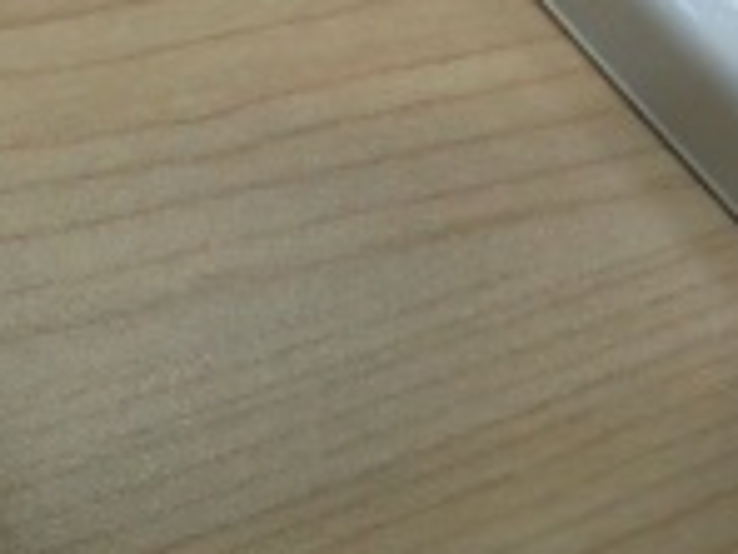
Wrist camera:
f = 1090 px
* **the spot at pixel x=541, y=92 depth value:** 11.9 cm
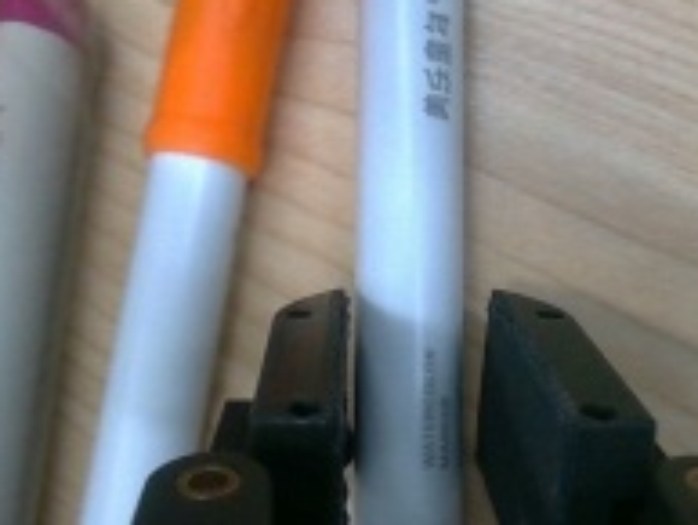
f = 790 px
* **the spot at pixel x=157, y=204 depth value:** 11.4 cm
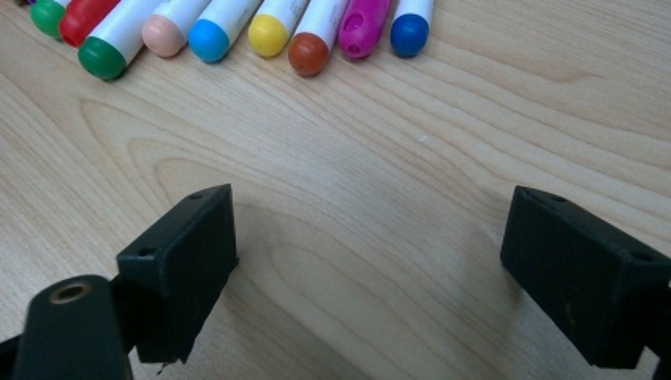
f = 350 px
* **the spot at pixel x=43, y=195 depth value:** 11.3 cm
